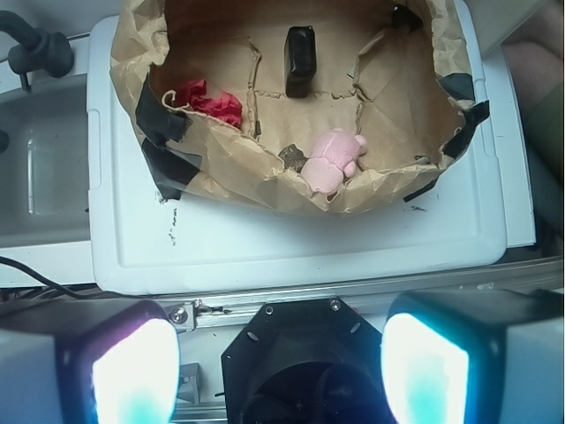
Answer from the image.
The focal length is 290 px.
- What distance separates point <526, 50> from the camera?
A: 0.255m B: 0.151m C: 0.431m
- C
- Point <268, 133> is how far from point <518, 107>?
A: 0.166m B: 0.273m C: 0.450m D: 0.100m
- B
- Depth-wise, which is further back, point <46, 144> or point <134, 102>?
A: point <134, 102> B: point <46, 144>
- B
- Find the real distance, not the image one, between point <526, 50> and point <46, 144>.
A: 0.720m B: 1.193m
- A
- Estimate, in the real 3D scene, the distance from point <101, 212> to point <346, 20>.
A: 0.316m B: 0.184m C: 0.106m
- A
- Compute the depth of point <101, 212> in camera coordinates.
A: 0.592m B: 0.284m
- B
- How much distance separates the camera from point <268, 133>?
A: 0.288m B: 0.810m C: 0.483m D: 0.172m
- A
